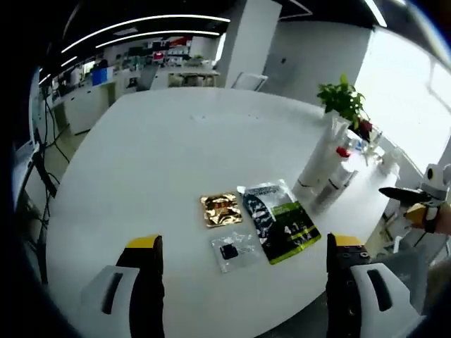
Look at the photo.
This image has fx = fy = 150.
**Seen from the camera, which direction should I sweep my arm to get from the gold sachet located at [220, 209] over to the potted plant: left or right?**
right

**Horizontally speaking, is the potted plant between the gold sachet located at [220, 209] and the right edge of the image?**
yes

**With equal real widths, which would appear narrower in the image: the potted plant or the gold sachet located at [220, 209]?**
the potted plant

